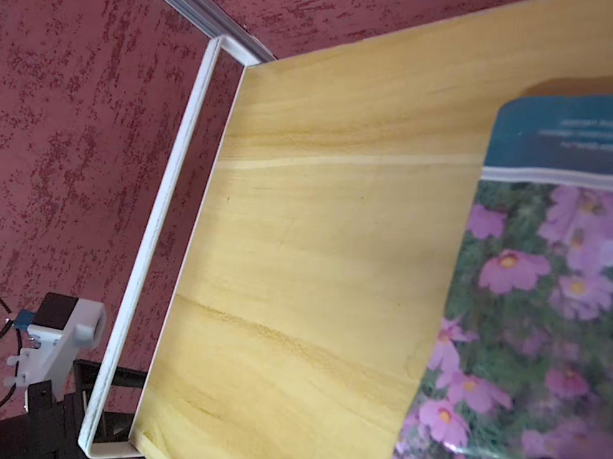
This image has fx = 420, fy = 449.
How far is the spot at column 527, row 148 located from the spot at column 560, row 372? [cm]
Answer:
5.6
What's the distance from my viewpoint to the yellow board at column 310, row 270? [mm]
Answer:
165
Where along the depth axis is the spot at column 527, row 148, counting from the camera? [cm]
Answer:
11.5
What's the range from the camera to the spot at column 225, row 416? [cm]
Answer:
17.3
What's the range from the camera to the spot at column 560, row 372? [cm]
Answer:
9.4
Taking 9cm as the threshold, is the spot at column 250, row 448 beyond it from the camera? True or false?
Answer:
true
